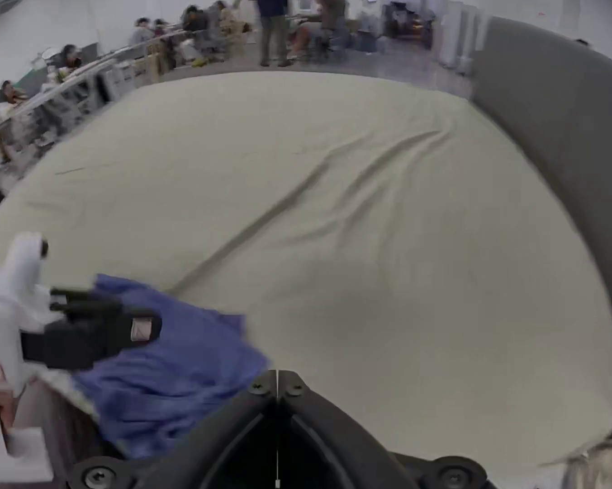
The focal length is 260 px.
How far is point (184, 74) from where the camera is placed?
11.227 feet

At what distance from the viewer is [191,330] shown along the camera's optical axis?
0.283 meters

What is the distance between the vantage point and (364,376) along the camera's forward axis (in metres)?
0.269

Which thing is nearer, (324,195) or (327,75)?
(324,195)

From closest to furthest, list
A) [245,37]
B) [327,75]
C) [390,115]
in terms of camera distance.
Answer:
1. [390,115]
2. [327,75]
3. [245,37]

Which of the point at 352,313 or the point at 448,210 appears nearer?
the point at 352,313

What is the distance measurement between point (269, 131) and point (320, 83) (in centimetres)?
53.2

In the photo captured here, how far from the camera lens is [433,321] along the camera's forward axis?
1.036ft

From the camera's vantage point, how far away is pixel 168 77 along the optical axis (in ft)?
11.358

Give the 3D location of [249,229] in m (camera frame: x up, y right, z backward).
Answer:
(0.025, -0.091, -0.407)

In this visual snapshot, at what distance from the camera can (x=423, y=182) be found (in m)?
0.517

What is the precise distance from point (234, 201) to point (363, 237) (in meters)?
0.238

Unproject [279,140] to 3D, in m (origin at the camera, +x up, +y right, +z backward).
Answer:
(0.259, -0.060, -0.606)

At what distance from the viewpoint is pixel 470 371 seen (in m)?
0.268

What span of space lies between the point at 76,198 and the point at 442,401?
2.799 ft

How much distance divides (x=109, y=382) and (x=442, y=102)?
1.389 m

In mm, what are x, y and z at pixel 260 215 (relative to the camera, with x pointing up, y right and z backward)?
(49, -77, -429)

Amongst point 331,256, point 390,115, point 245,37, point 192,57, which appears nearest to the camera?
point 331,256

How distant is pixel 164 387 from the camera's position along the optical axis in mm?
237

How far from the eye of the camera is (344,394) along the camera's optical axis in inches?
10.03

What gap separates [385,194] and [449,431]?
0.405 metres

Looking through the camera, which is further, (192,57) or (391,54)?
(391,54)

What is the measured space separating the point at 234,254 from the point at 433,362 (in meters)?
0.316
